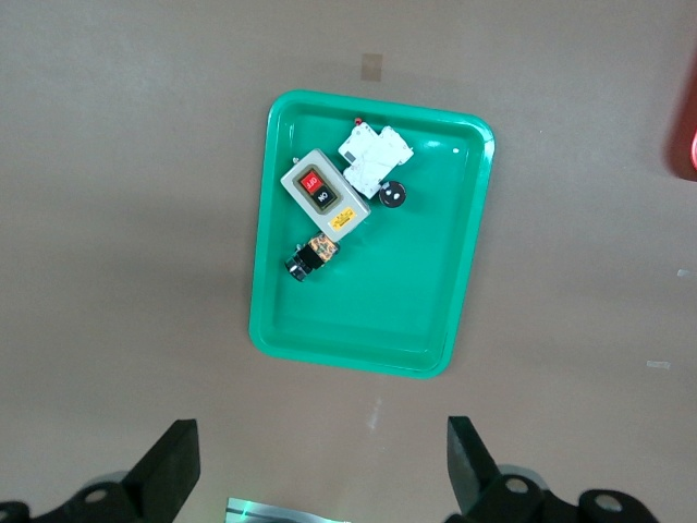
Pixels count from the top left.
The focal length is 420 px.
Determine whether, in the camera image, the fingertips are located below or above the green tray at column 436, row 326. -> below
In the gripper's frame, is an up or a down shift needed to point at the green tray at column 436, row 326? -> down
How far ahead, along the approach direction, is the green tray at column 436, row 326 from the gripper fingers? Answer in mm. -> 388 mm
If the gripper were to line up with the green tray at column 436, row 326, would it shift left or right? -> right
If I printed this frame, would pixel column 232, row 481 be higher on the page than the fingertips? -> no
